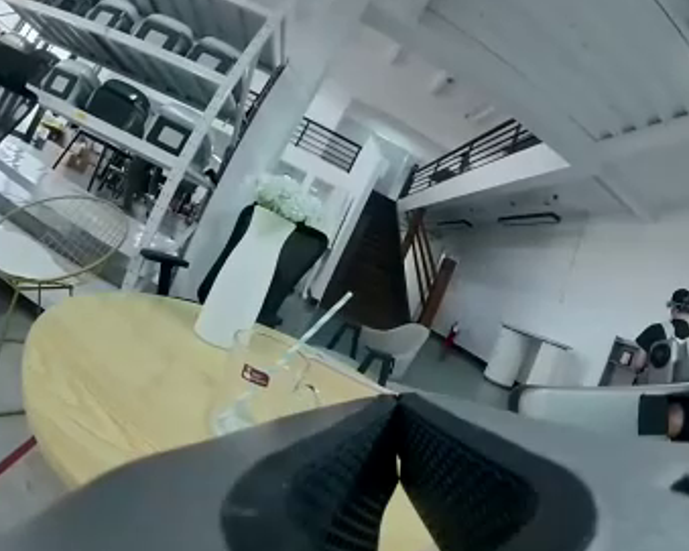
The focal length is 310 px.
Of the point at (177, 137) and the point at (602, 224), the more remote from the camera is the point at (602, 224).
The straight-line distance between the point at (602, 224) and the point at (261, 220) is 14.2ft.
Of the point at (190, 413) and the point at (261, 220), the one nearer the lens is the point at (190, 413).
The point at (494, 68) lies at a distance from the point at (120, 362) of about 9.0ft.
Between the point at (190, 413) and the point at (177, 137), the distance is 4.8ft.
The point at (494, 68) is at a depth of 6.2ft.
